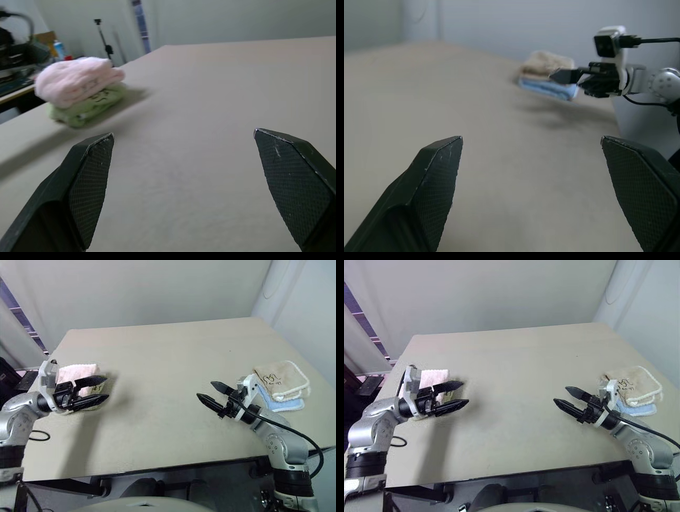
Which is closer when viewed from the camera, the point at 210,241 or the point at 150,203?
the point at 210,241

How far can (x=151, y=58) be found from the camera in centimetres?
77.2

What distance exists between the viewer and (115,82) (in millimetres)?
466

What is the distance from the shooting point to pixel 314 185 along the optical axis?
0.205 feet

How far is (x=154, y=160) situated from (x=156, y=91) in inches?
10.05

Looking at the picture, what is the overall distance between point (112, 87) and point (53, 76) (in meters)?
0.120

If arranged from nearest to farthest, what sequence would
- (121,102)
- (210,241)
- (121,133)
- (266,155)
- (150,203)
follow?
(266,155) < (210,241) < (150,203) < (121,133) < (121,102)

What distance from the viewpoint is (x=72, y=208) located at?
0.197ft

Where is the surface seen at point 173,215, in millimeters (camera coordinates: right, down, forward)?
(8, 85, 192)

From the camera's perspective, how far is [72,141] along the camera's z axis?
38.0cm

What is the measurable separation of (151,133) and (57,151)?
173 millimetres

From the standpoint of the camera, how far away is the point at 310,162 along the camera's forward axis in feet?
0.216

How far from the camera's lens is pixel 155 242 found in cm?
17.5

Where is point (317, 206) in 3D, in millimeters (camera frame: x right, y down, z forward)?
(45, 24, 61)

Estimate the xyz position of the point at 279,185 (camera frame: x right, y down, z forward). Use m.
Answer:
(0.045, 0.024, 0.081)

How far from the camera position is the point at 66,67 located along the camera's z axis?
0.444m

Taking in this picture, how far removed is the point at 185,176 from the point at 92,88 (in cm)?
29.3

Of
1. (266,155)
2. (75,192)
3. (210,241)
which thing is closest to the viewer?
(75,192)

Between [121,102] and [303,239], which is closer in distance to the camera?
[303,239]

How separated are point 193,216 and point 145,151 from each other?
0.123 metres

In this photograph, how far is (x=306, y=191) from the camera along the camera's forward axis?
6.6cm

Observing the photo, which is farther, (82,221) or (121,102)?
(121,102)

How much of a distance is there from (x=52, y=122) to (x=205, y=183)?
414 millimetres
